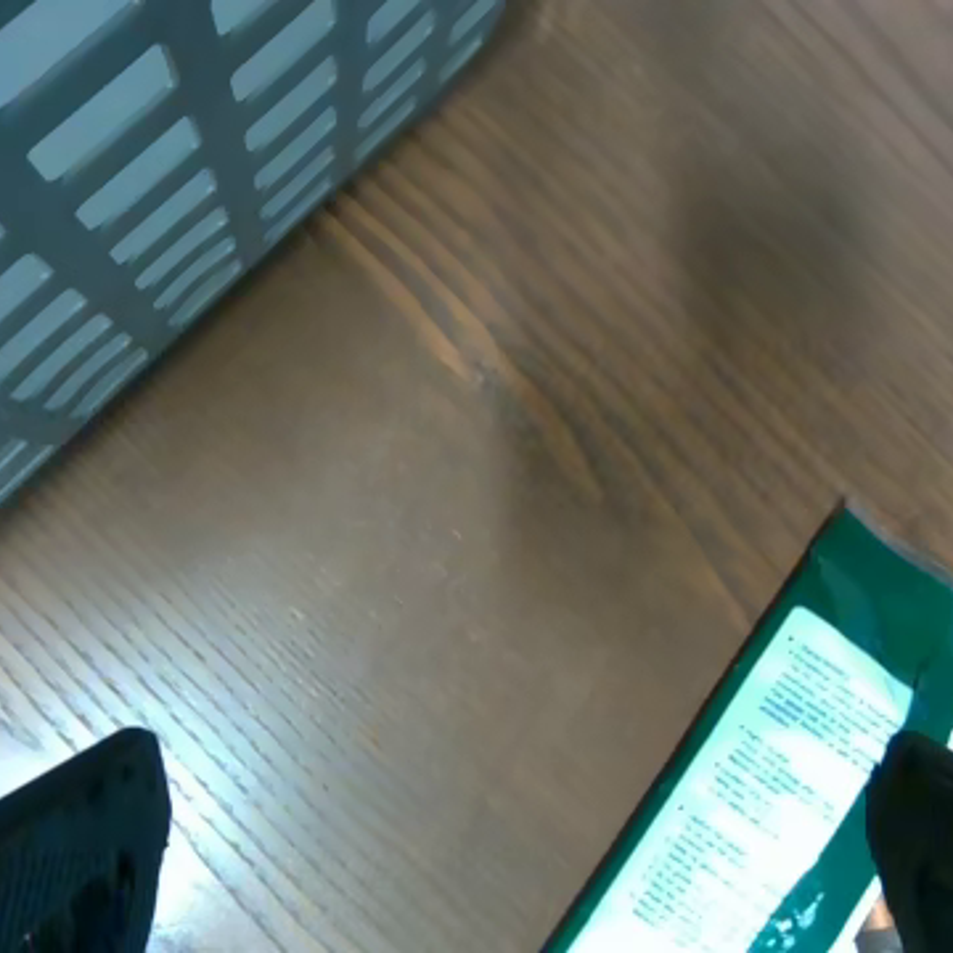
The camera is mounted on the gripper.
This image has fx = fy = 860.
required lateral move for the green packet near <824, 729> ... right
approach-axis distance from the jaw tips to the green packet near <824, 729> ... 15.5 cm
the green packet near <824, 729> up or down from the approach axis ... down
